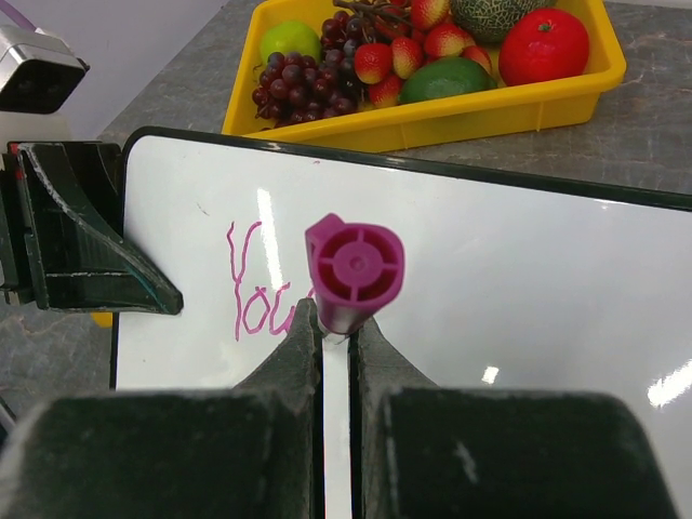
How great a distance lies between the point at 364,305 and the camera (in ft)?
0.211

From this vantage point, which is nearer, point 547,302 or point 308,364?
point 308,364

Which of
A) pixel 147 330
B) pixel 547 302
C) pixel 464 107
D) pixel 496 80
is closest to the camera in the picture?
pixel 547 302

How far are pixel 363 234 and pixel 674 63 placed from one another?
497mm

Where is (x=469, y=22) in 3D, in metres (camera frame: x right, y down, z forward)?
(0.129, -0.245, 0.430)

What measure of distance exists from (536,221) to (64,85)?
0.909 ft

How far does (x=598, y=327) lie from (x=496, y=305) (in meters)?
0.037

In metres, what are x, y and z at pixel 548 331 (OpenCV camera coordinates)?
(0.081, 0.028, 0.167)

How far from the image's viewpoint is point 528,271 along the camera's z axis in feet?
0.551

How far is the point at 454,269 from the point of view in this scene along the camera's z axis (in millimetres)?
182

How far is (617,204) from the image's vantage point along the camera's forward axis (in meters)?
0.151

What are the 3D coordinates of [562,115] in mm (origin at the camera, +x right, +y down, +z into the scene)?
(199, -132, 382)

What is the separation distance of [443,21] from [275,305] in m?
0.345

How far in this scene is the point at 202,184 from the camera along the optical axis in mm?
242

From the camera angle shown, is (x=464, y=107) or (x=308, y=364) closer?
(x=308, y=364)

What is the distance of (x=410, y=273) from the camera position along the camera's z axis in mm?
191

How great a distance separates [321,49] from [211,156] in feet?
1.093

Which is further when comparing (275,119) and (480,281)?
(275,119)

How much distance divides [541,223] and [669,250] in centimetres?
4.2

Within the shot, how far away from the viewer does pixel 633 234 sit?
0.150 m

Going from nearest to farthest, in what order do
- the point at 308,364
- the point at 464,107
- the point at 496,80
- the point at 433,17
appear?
the point at 308,364
the point at 464,107
the point at 433,17
the point at 496,80

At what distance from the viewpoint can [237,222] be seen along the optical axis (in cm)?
23.4

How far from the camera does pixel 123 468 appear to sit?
0.108 feet
